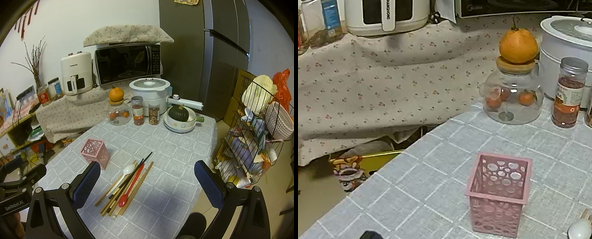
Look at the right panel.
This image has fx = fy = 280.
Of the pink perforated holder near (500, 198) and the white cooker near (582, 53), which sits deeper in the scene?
the white cooker
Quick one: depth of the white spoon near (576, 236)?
34.6cm
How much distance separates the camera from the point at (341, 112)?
73.9cm
